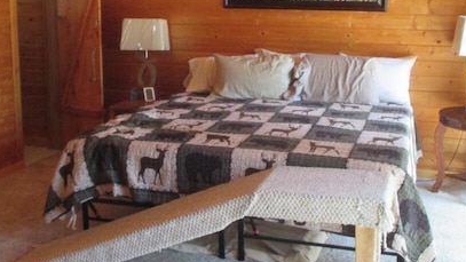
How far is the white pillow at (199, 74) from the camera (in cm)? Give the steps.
Edges: (199, 57), (199, 92)
Real span ≈ 27.9 cm
Apparent span = 92 - 57 = 35 px
Focal length ≈ 580 px
Distance = focal length × real span / apparent span = 580 × 27.9 / 35 = 462.3 cm
